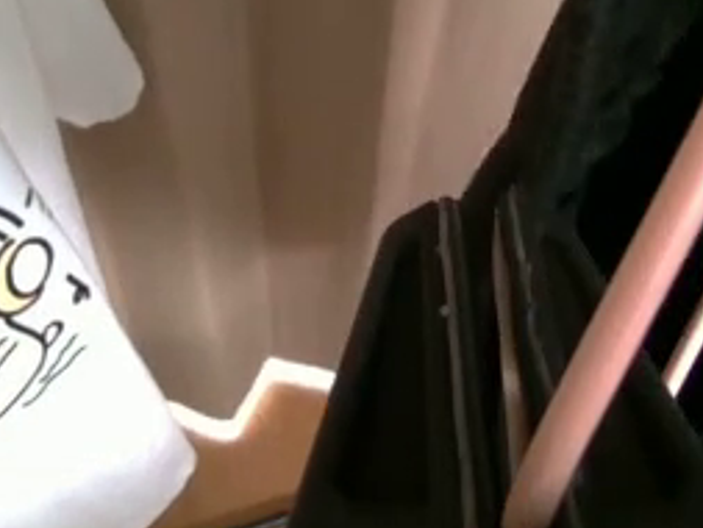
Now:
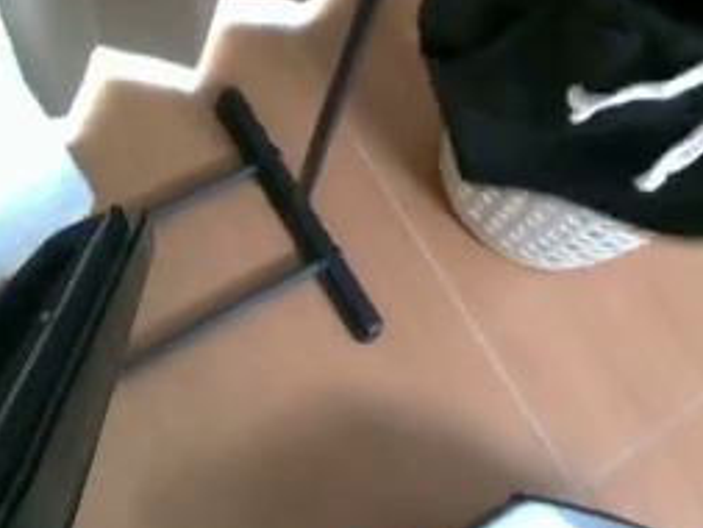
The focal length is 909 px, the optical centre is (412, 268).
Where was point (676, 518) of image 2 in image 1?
out of view
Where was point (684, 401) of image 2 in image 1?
out of view
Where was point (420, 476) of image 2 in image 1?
out of view
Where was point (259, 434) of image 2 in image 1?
out of view
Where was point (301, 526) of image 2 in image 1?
out of view
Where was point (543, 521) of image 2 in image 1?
out of view
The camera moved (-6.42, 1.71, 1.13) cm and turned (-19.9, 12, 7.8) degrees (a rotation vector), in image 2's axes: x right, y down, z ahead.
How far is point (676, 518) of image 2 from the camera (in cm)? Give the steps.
In image 1: out of view, so can't triangulate
Depth ≈ 129.4 cm
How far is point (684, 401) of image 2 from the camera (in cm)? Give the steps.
In image 1: out of view, so can't triangulate
Depth ≈ 135.8 cm
